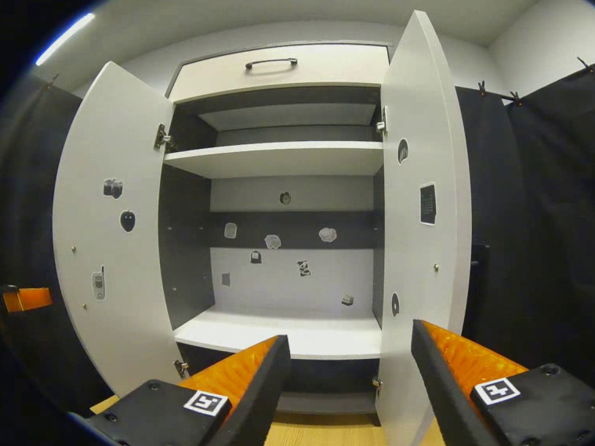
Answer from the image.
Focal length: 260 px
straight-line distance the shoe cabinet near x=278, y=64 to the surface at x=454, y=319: 25.3 in
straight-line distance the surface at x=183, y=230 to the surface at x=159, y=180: 7.2 in
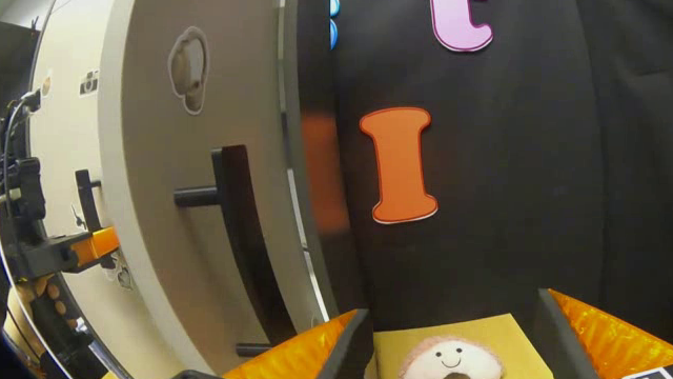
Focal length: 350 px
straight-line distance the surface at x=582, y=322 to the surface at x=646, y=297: 41.6 in
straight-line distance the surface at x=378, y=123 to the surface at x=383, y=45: 9.6 in
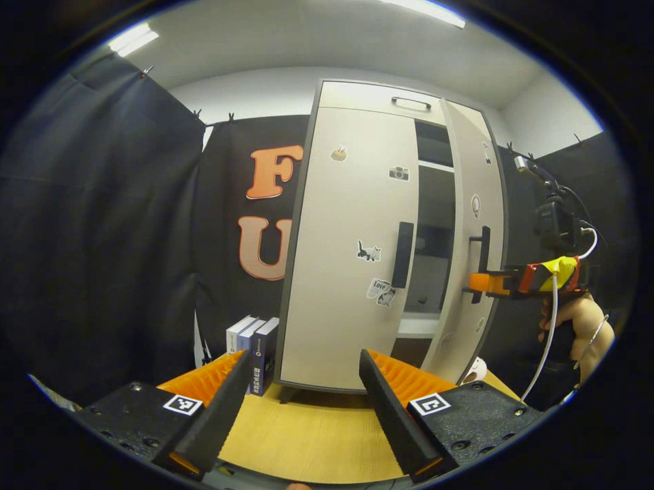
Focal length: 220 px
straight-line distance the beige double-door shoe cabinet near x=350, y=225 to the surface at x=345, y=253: 2.7 in
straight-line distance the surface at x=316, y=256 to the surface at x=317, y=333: 7.9 in
